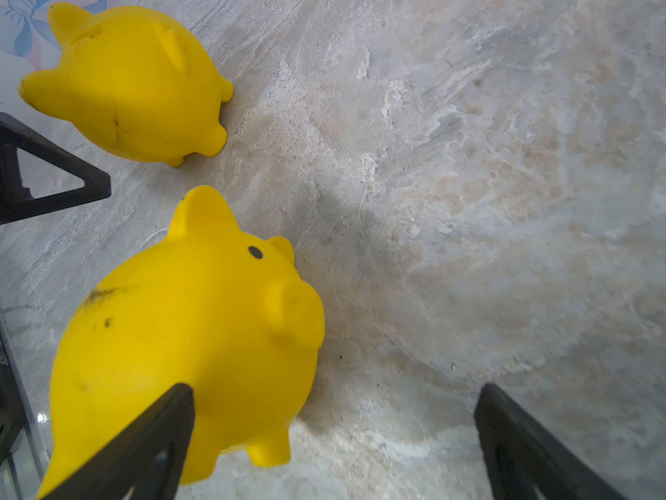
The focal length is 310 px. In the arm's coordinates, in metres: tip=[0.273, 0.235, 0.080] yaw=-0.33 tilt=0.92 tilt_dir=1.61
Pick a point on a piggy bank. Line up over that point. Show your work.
Piggy bank: at (206, 314)
Where the gripper would land: (399, 382)
Offset right in the image ≈ -0.044 m
Offset up in the image ≈ 0.024 m
Image right, in the arm's axes = (cos(yaw), sin(yaw)) = (cos(-0.33), sin(-0.33)) = (0.946, -0.324)
Image up, in the arm's axes = (-sin(yaw), cos(yaw)) = (0.324, 0.946)
Move = offset right × image right + offset up × image up = -0.044 × (0.946, -0.324) + 0.024 × (0.324, 0.946) = (-0.034, 0.037) m
New position = tip + move = (0.273, 0.235) + (-0.034, 0.037) = (0.239, 0.272) m
Length of the move = √((-0.034)² + 0.037²) = 0.050 m
Lined up already (within 0.02 m)? 0.050 ≥ 0.02, so no
